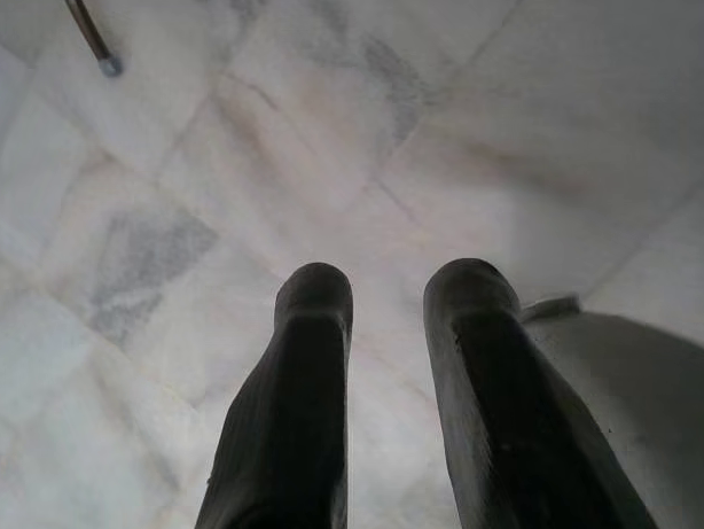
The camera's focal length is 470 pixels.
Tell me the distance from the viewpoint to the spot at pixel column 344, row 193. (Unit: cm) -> 62.9 cm
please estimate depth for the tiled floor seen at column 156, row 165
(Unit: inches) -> 26.7 in
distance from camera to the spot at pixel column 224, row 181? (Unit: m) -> 0.660 m
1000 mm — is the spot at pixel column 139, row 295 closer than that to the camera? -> yes
